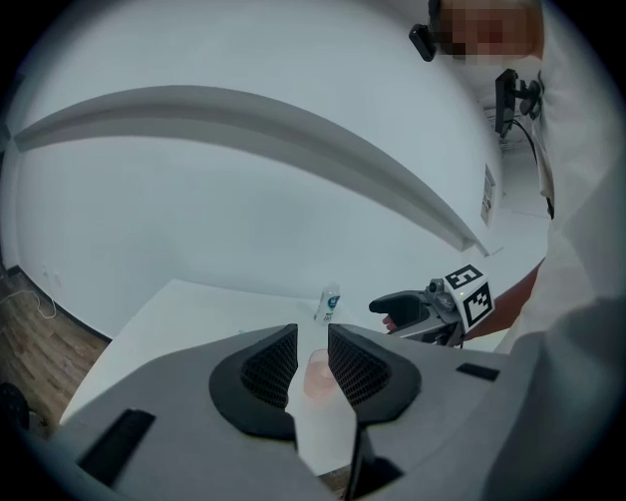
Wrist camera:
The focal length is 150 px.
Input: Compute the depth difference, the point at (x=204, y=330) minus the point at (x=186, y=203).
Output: Around -15.4cm, I think.
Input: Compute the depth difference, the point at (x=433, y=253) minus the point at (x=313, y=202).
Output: Around 33.4cm, I think.
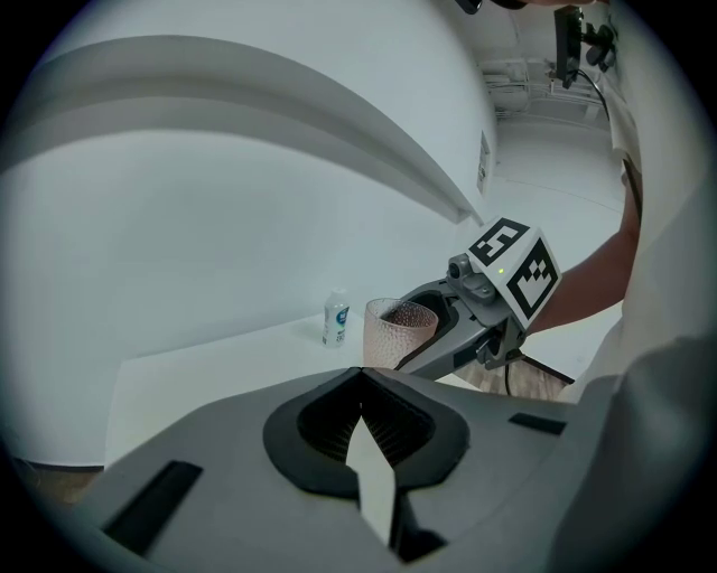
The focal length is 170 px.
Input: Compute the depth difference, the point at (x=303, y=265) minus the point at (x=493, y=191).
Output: Around -106.3cm, I think.
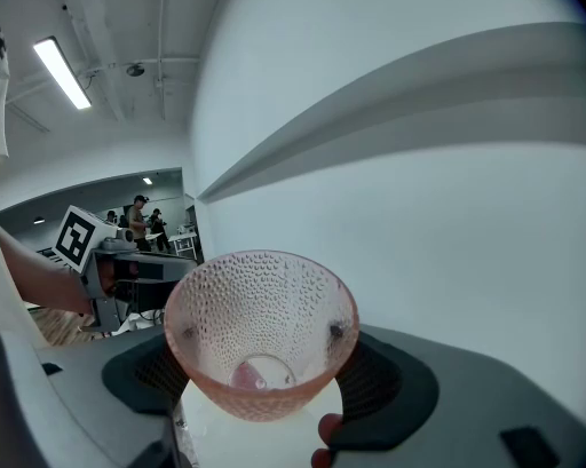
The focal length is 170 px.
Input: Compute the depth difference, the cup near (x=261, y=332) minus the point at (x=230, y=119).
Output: Around -83.3cm, I think.
